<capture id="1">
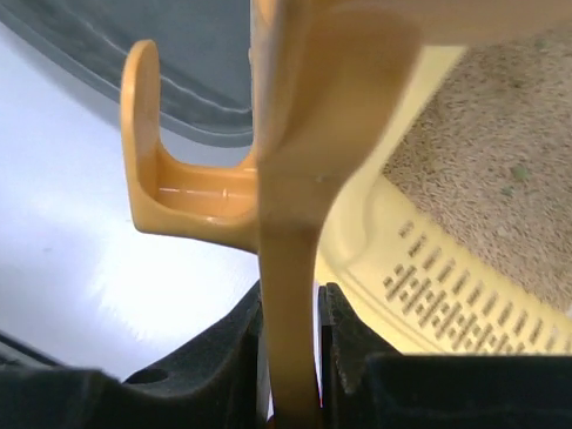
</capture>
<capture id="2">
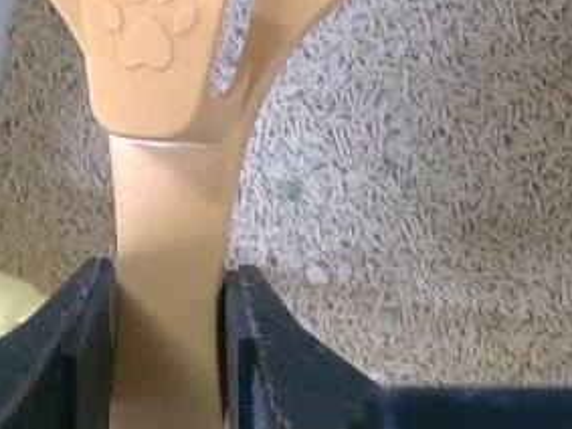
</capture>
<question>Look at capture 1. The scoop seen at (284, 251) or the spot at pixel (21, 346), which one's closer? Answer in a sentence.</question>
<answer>It looks like the scoop seen at (284, 251) is nearer.</answer>
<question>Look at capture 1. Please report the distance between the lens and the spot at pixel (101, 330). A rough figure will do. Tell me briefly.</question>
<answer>Approximately 36cm.</answer>
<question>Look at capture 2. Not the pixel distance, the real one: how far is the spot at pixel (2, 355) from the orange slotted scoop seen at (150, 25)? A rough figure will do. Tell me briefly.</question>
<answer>Straight line: 5cm.</answer>
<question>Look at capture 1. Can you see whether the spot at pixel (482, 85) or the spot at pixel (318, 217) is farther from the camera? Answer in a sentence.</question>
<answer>The spot at pixel (482, 85) is further.</answer>
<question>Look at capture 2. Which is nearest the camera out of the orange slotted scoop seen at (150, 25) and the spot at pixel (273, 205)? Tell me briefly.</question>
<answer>Should be the orange slotted scoop seen at (150, 25).</answer>
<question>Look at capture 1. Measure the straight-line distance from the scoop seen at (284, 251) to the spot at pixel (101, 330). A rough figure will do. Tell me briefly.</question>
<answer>approx 32cm</answer>
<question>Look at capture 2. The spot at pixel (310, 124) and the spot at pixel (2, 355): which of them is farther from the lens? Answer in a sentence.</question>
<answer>The spot at pixel (310, 124) sits farther back.</answer>
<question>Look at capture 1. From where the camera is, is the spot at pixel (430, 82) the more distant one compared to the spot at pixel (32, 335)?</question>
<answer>no</answer>
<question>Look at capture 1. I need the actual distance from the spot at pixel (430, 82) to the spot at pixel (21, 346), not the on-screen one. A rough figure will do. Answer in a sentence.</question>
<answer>That's roughly 35cm.</answer>
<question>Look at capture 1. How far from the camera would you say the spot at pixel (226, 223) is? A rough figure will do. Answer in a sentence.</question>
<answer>I'd estimate 11cm.</answer>
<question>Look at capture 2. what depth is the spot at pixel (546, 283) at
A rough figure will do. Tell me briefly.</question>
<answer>Roughly 28cm from the viewpoint.</answer>
